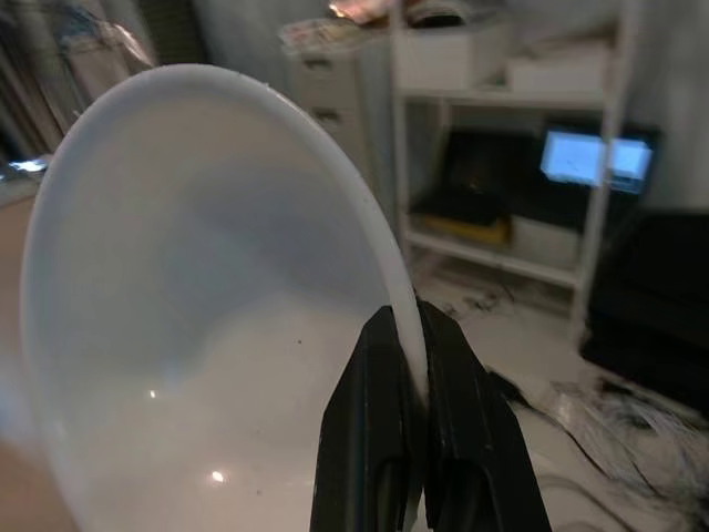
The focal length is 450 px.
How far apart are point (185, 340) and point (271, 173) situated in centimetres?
6.9

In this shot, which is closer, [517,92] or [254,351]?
[254,351]

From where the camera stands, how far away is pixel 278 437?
0.135 meters

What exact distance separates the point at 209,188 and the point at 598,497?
0.959 m

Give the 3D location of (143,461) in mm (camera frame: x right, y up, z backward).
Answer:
(-68, -65, -142)

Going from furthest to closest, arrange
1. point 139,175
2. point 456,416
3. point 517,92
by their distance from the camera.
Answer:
point 517,92 → point 139,175 → point 456,416

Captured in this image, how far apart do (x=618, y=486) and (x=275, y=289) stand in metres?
0.949

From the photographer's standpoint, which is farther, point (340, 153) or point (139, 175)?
point (139, 175)

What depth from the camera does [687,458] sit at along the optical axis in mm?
836

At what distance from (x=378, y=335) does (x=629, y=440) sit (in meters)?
1.020

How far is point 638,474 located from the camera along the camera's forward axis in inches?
32.66

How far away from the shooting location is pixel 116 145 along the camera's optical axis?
120 millimetres

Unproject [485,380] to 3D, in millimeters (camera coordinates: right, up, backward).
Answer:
(21, -20, -73)

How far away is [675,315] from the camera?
34.71 inches

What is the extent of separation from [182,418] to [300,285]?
0.206 ft

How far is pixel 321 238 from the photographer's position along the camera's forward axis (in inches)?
4.59

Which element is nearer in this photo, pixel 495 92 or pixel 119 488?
pixel 119 488

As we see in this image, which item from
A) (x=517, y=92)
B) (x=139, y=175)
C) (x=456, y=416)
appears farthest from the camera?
(x=517, y=92)

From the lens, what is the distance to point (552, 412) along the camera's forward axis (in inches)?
37.66

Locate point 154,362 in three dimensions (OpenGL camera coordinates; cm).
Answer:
(-6.7, -3.5, -14.9)

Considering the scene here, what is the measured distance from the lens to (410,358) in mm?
77

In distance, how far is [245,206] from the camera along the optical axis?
5.06 inches

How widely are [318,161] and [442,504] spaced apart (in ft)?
0.197
